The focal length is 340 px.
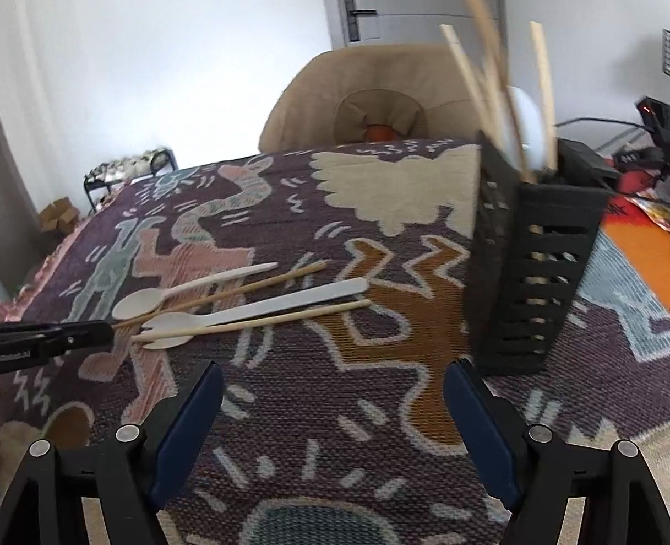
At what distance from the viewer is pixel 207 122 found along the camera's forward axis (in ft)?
5.417

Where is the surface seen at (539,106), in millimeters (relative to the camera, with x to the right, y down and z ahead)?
(858, -694, 1108)

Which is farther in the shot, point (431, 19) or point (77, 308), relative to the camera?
point (431, 19)

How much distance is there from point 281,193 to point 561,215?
1.112 ft

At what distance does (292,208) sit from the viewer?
14.54 inches

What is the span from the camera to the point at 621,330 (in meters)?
0.178

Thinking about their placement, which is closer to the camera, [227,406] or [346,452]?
[346,452]

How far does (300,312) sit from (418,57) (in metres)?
0.623

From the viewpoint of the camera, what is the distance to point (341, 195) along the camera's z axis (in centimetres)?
37.7

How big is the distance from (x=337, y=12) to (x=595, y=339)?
1662 mm

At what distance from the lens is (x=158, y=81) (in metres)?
1.477

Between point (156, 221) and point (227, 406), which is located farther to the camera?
point (156, 221)

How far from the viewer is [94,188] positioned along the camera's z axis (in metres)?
1.652

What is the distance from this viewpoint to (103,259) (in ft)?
1.134

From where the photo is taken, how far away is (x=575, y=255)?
0.404 feet

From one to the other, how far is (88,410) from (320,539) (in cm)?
18.5

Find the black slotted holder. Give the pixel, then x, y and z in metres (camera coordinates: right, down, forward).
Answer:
[530,276], at (0.087, 0.002, 0.134)

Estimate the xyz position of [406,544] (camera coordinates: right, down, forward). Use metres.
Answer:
(0.032, 0.122, 0.114)
